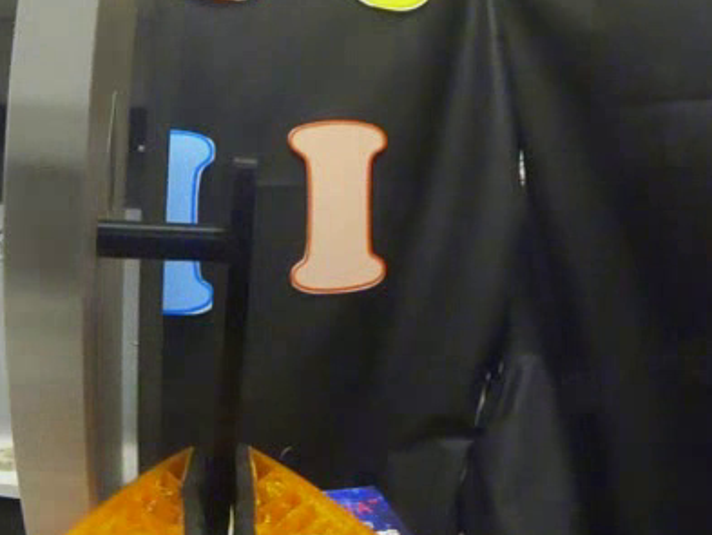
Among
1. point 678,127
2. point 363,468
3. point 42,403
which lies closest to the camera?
point 42,403

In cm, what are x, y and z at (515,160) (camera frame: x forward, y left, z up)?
(96.9, -28.1, 19.8)

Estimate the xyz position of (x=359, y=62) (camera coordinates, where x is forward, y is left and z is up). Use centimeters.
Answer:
(94.4, -1.8, 39.2)

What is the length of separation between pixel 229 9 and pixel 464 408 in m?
0.883

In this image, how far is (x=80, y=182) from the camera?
0.311 feet

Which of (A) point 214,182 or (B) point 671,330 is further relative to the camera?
(A) point 214,182

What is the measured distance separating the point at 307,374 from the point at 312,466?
0.217 meters

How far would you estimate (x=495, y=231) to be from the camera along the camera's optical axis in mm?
985

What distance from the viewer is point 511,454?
0.953m

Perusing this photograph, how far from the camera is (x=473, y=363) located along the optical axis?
3.324ft

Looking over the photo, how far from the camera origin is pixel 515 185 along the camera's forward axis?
97.2 cm

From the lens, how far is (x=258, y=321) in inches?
37.22

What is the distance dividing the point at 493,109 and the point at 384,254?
0.346 m

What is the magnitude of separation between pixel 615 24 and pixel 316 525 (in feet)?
2.713

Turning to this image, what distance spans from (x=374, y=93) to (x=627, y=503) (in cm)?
84.2

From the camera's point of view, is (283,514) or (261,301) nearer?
(283,514)

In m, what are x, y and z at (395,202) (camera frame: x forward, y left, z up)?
(0.998, -0.071, 0.124)

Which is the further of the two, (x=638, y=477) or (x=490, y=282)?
(x=490, y=282)

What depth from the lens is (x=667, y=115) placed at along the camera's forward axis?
64.5 centimetres

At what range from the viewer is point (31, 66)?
0.087 m

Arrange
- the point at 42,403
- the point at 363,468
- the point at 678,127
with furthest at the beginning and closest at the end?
the point at 363,468
the point at 678,127
the point at 42,403

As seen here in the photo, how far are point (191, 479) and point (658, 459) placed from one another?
2.476 feet

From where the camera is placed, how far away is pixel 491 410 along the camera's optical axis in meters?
1.008
